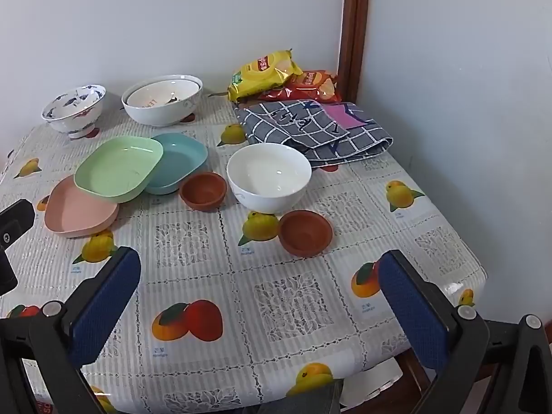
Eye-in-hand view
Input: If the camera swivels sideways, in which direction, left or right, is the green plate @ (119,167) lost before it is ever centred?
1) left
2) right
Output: 2
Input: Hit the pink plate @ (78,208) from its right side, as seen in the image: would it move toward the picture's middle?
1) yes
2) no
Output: 2
